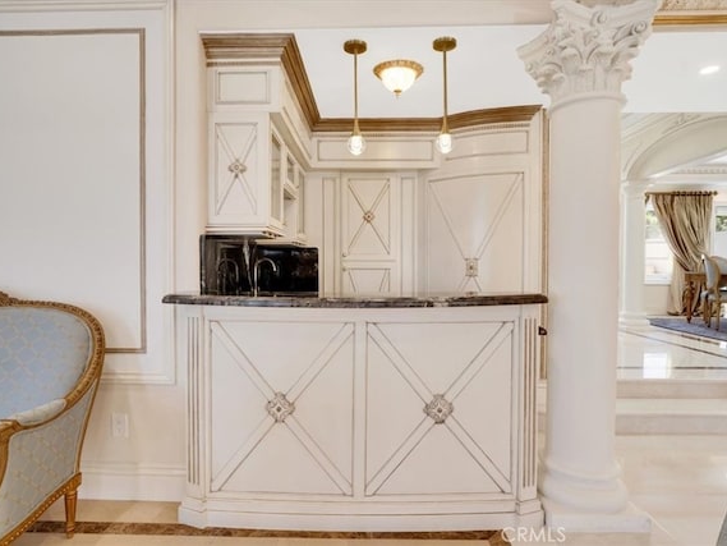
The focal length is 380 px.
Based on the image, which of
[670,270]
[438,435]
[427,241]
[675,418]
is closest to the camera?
[438,435]

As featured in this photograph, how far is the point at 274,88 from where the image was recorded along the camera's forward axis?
2121 millimetres

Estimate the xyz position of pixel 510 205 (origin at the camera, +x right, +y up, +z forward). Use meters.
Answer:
(1.27, 0.59, 3.30)

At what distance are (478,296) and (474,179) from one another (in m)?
2.07

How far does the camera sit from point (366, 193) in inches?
150

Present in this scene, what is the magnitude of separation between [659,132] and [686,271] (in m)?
3.59

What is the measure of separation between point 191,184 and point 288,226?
1062mm

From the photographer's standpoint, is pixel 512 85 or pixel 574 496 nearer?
pixel 574 496

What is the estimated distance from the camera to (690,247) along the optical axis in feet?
24.5

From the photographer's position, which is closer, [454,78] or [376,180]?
[454,78]

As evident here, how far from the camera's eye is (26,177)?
6.50 feet

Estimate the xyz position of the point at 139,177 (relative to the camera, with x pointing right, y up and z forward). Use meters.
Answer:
(-1.17, 0.50, 1.99)

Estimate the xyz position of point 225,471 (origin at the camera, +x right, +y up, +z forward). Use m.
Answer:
(-0.64, -0.91, 1.75)

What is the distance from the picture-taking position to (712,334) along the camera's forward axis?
5.45m

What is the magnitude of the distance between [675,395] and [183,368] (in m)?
3.64

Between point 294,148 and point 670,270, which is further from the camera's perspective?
point 670,270

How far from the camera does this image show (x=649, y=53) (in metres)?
2.51

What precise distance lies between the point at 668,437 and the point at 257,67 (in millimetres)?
3636

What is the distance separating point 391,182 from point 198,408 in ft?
9.06

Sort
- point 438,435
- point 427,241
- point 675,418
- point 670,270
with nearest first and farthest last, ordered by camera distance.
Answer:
point 438,435
point 675,418
point 427,241
point 670,270

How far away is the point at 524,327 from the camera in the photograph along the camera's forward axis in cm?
173

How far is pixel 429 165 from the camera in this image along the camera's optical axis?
363cm

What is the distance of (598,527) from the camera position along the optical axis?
1.70m
